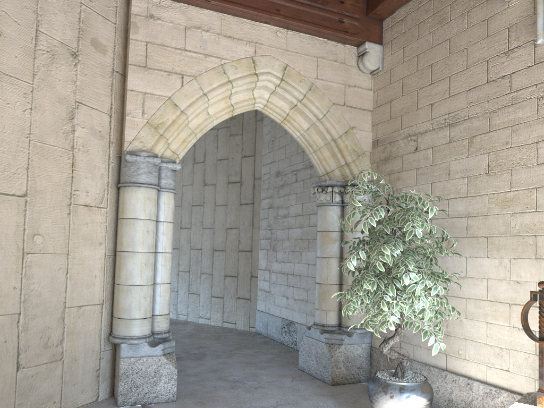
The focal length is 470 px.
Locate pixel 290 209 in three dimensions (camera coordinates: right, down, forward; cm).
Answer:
(23, -20, 564)

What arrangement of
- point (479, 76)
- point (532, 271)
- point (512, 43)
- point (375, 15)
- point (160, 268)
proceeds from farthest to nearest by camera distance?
point (375, 15), point (160, 268), point (479, 76), point (512, 43), point (532, 271)

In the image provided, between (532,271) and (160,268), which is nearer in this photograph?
(532,271)

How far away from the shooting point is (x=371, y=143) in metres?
4.22

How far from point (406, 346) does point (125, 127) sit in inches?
106

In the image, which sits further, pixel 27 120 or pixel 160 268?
pixel 160 268

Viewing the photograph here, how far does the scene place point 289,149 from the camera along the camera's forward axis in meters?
5.76

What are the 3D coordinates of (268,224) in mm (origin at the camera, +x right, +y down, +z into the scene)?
(-53, -20, 6234)

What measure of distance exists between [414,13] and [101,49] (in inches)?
96.2

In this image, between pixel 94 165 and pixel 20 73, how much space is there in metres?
0.74

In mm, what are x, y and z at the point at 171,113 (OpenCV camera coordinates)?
(-741, -829, 3483)

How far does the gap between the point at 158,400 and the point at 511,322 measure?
238 cm

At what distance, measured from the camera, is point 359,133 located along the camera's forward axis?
4171 mm

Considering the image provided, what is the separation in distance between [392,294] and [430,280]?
8.7 inches

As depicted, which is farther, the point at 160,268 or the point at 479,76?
the point at 160,268

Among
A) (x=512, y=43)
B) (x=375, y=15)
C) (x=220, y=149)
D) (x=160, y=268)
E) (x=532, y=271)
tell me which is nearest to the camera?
(x=532, y=271)

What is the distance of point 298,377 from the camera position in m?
4.12

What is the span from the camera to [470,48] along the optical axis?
127 inches

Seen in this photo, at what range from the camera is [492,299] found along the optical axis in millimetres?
2968

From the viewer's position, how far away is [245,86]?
3.81 meters

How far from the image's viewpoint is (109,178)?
339 cm

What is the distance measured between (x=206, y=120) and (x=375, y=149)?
1.51 m

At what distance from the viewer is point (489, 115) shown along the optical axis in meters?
3.07
